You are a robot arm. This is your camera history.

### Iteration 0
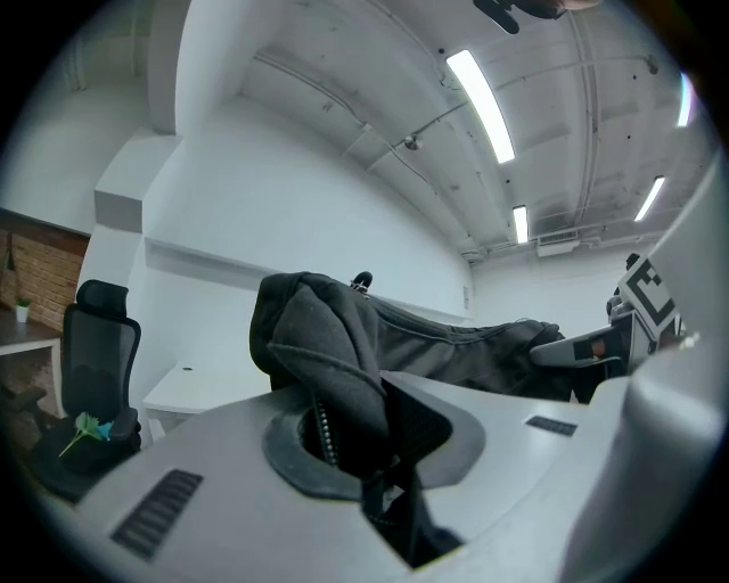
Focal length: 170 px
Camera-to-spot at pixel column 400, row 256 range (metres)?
approx. 2.06 metres
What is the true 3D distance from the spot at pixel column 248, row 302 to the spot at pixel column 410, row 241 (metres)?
approx. 2.02 metres
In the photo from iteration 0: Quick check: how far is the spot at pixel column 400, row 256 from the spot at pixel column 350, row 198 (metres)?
approx. 0.90 metres
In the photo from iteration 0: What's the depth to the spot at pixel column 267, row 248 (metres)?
approx. 1.07 metres

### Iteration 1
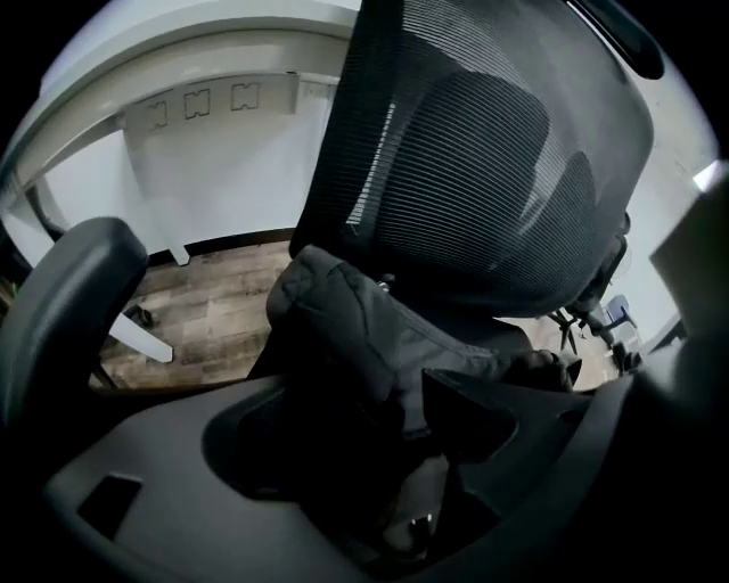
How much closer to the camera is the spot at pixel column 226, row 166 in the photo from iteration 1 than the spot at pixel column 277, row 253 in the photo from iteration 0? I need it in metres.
0.62 metres
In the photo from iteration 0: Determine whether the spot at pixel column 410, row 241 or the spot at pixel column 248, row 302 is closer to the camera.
the spot at pixel column 248, row 302
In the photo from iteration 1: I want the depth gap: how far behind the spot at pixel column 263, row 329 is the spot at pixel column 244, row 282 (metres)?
approx. 0.09 metres
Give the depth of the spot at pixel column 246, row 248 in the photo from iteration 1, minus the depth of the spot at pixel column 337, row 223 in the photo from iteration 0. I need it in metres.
-0.75 metres
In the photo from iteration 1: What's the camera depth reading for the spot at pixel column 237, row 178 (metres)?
approx. 0.54 metres
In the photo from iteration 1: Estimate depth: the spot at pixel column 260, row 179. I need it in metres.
approx. 0.59 metres
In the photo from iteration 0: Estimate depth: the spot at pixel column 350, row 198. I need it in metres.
approx. 1.64 metres
